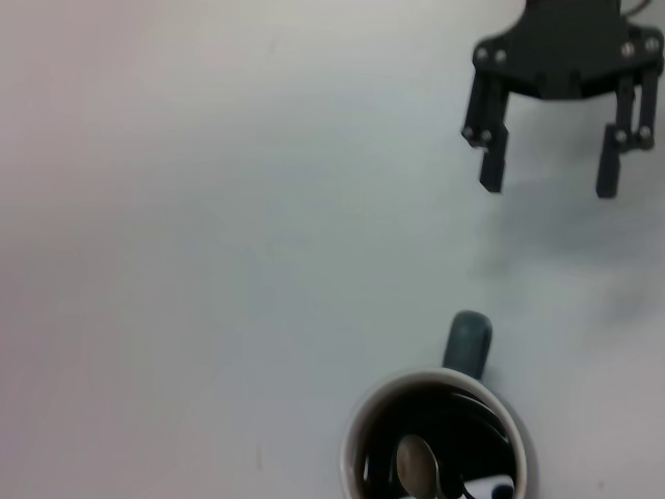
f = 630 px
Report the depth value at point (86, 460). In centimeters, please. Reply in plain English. The camera's distance to point (86, 460) comes out to 40 cm.
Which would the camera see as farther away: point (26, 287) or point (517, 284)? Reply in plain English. Measured from the camera, the farther of point (26, 287) and point (517, 284) is point (26, 287).
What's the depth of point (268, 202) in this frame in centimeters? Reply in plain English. Looking through the camera, point (268, 202) is about 43 cm away.
